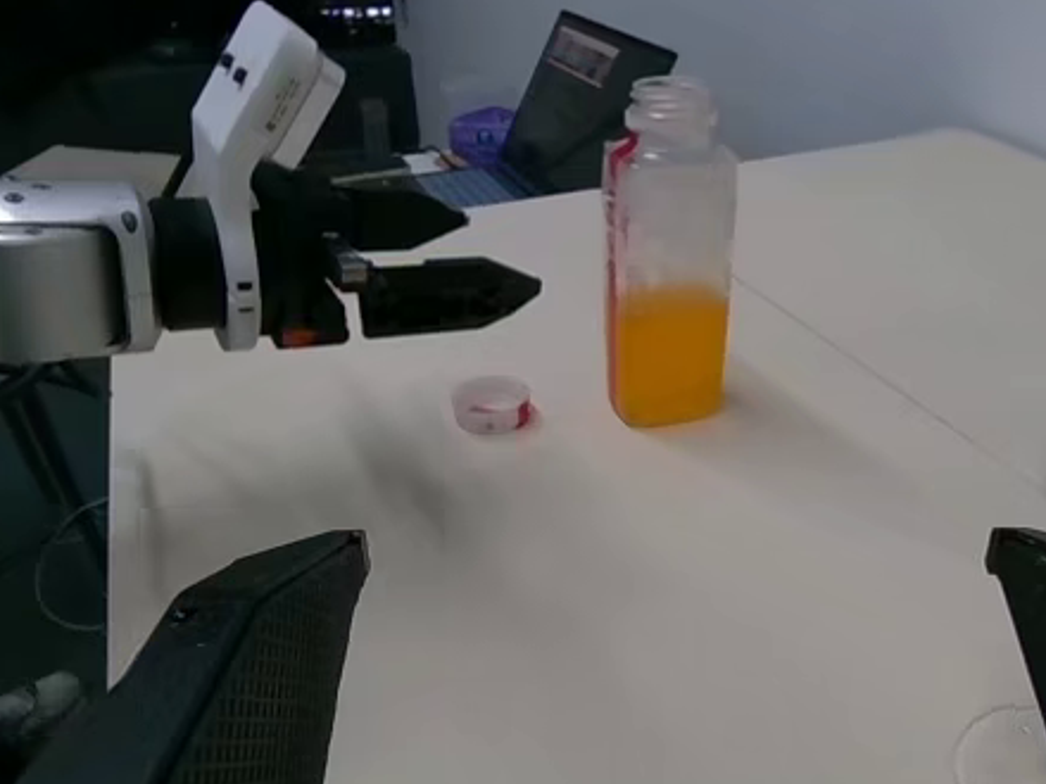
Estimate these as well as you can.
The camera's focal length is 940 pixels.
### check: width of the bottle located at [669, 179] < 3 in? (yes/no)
Yes.

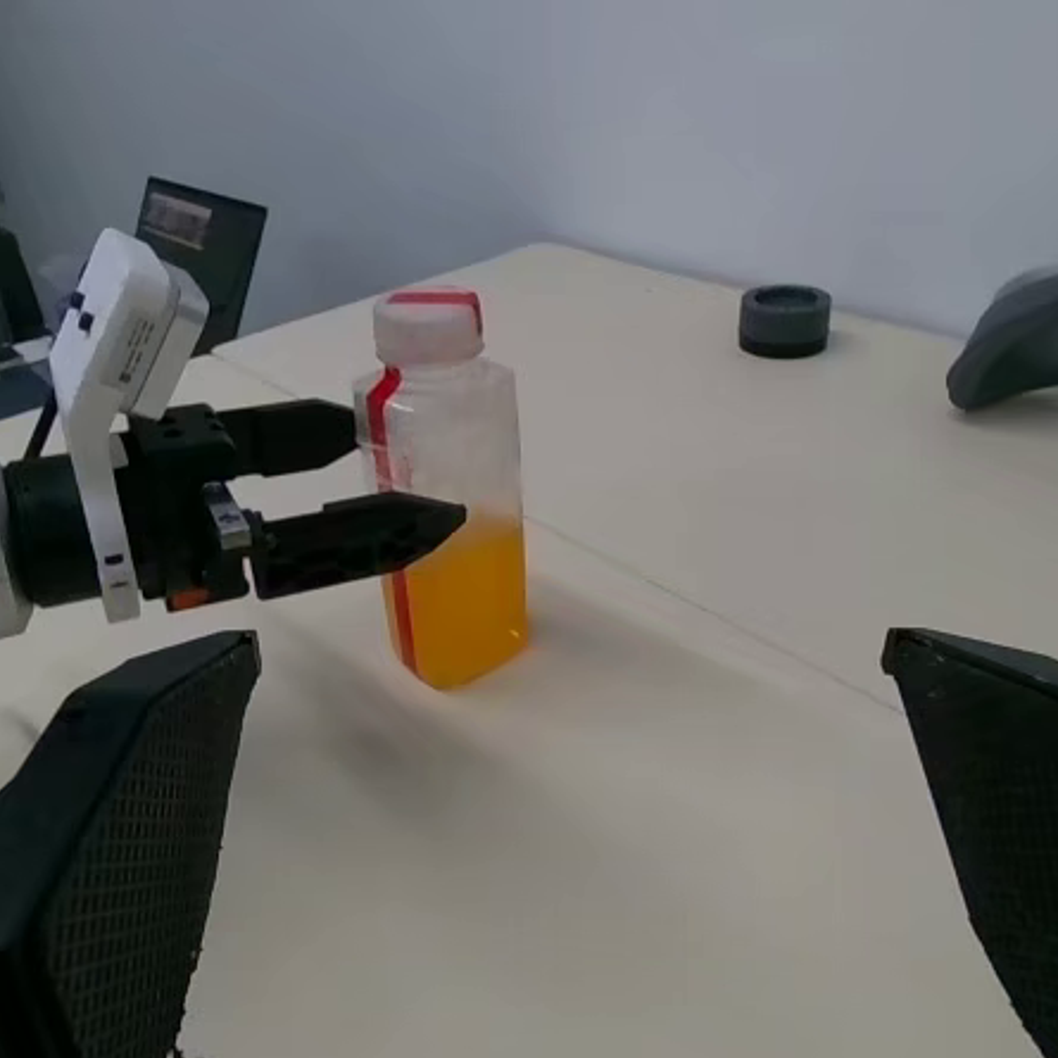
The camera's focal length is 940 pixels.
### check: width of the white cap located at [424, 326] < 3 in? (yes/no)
Yes.

